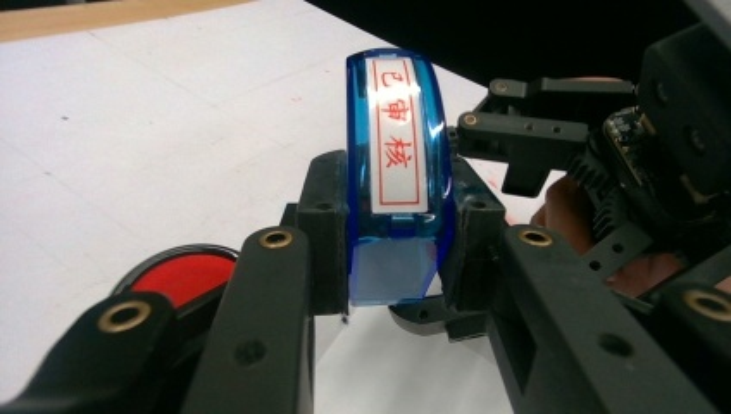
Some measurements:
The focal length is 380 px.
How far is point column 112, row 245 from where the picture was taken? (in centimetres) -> It's 18.7 centimetres away.
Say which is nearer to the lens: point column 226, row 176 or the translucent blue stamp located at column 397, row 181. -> It's the translucent blue stamp located at column 397, row 181.
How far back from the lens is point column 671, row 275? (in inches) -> Its depth is about 4.8 inches.
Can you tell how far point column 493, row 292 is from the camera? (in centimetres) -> The camera is 8.7 centimetres from point column 493, row 292.
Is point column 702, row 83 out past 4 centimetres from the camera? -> Yep.
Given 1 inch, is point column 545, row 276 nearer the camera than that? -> Nope.
